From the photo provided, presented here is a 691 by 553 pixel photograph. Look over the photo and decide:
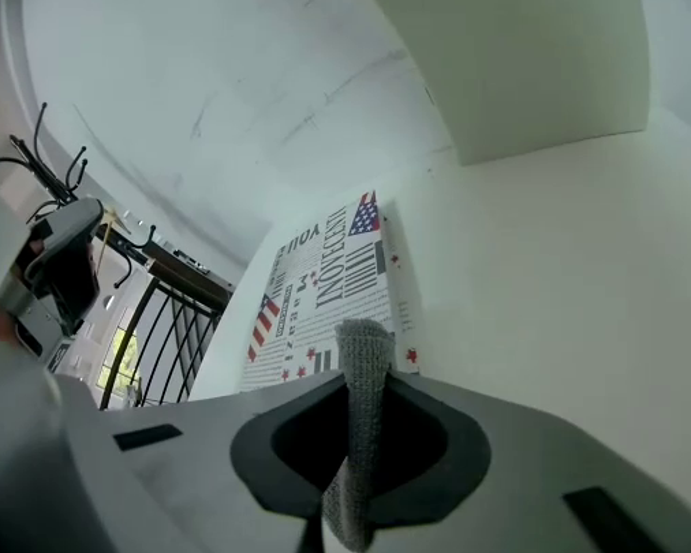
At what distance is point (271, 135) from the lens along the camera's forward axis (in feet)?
1.006

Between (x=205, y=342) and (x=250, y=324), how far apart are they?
10.087ft

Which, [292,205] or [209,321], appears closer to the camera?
[292,205]

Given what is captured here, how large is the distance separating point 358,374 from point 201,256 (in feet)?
3.952

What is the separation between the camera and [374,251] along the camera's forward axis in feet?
0.559

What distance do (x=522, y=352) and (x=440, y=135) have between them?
10.89 inches

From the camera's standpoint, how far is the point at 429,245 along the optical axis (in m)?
0.183

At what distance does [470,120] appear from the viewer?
159 mm

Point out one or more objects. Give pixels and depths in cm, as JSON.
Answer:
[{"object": "cloth", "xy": [363, 376], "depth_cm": 8.9}]

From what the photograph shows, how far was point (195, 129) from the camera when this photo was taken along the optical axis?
1.054 ft

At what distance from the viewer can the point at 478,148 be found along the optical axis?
0.178m

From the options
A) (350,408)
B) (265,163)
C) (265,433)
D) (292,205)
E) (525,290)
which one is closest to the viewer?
(265,433)

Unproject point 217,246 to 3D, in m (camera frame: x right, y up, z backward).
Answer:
(-0.544, 0.125, -0.811)

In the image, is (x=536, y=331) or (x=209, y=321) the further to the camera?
(x=209, y=321)

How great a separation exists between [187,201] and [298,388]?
75.8 cm

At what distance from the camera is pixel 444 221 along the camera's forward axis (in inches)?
7.28

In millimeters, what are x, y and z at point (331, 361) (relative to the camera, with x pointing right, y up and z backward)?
(-11, -63, -149)

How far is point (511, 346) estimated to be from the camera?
0.332 feet
